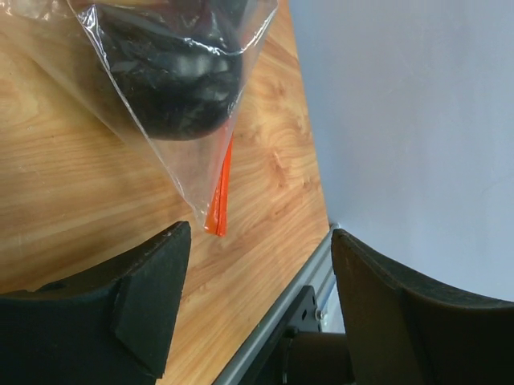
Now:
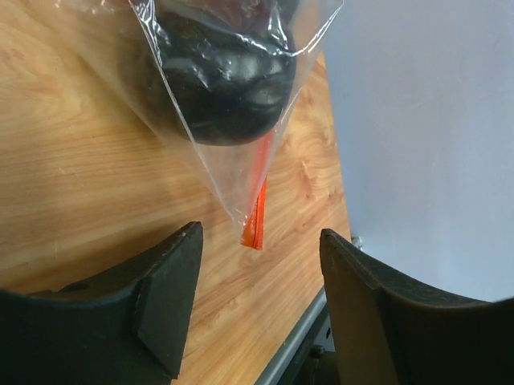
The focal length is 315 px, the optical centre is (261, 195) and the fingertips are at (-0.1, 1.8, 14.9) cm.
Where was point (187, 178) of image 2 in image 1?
[149, 172]
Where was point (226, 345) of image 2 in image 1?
[197, 327]
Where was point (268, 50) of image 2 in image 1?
[211, 51]
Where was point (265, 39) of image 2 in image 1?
[207, 41]
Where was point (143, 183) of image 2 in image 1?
[105, 178]
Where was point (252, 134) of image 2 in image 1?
[205, 129]
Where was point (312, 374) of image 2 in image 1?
[286, 352]
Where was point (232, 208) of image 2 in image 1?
[195, 199]
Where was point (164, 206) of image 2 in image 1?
[127, 199]
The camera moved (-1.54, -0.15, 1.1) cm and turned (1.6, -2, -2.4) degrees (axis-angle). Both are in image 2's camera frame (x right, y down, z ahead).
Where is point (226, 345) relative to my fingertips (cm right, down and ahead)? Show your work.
In image 1: (197, 327)
Lens distortion: small
Corrected for the turn = (197, 327) rotated by (-1.6, 2, 2.4) degrees = (202, 334)
Disparity in x = 202 - 226 = -24 px
Pixels from centre = 202 - 261 = -59 px
Depth = (focal length * move right - pixels from centre * move ahead) / disparity = (315 * (-1.54) - (-59) * 1.1) / (-24) = (-485.1 - (-64.9)) / (-24) = -420.2 / (-24) = 17.5 cm
Right of the camera = (x - centre x) * depth / focal length = (226 - 261) * 17.5 / 315 = -1.9 cm
Down from the camera = (y - centre y) * depth / focal length = (345 - 195) * 17.5 / 315 = 8.3 cm
From the fingertips = (right, down, depth) - fingertips = (-1.9, 8.3, 17.5) - (-0.1, 1.8, 14.9) = (-1.8, 6.5, 2.6) cm
Between the fingers? no
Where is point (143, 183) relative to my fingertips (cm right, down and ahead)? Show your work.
In image 1: (105, 178)
Lens distortion: small
Corrected for the turn = (105, 178) rotated by (-1.6, 2, 2.4) degrees = (119, 181)
Disparity in x = 119 - 143 = -24 px
Pixels from centre = 119 - 261 = -142 px
Depth = (focal length * move right - pixels from centre * move ahead) / disparity = (315 * (-1.54) - (-142) * 1.1) / (-24) = (-485.1 - (-156.2)) / (-24) = -328.9 / (-24) = 13.7 cm
Right of the camera = (x - centre x) * depth / focal length = (143 - 261) * 13.7 / 315 = -5.1 cm
Down from the camera = (y - centre y) * depth / focal length = (183 - 195) * 13.7 / 315 = -0.5 cm
From the fingertips = (right, down, depth) - fingertips = (-5.1, -0.5, 13.7) - (-0.1, 1.8, 14.9) = (-5.0, -2.3, -1.2) cm
Between the fingers? no
